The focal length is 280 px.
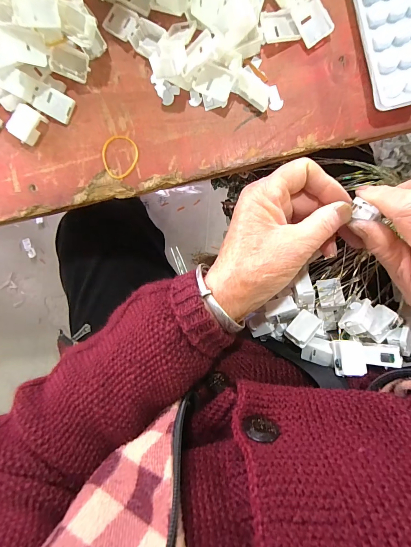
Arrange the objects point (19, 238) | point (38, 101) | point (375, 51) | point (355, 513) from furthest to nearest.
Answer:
point (19, 238), point (38, 101), point (375, 51), point (355, 513)

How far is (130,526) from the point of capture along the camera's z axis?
138mm

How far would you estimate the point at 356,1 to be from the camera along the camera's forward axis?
18.8 centimetres

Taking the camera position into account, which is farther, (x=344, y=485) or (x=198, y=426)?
(x=198, y=426)

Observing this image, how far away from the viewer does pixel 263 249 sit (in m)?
0.179

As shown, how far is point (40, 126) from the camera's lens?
0.224m

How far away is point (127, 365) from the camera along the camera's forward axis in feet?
0.632

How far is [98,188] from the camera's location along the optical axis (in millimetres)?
225

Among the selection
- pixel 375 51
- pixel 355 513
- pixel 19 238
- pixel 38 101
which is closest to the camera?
pixel 355 513

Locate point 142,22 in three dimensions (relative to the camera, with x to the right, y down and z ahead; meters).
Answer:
(-0.046, -0.182, 0.207)

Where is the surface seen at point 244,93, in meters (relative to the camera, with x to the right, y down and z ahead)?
(0.029, -0.130, 0.206)

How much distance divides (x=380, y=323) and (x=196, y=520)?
0.183 m

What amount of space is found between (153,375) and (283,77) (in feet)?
0.747

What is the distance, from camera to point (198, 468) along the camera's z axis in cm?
16.2

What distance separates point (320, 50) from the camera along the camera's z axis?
0.199 meters

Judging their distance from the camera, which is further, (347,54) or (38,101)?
(38,101)

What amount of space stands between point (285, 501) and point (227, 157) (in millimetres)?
207

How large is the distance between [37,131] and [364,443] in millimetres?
307

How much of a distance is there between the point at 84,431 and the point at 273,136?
248mm

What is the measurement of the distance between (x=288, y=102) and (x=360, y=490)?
0.234 meters

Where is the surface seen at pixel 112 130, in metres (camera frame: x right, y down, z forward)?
(-0.071, -0.111, 0.220)

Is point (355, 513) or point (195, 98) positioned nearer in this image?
point (355, 513)

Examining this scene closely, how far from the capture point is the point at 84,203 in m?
0.227
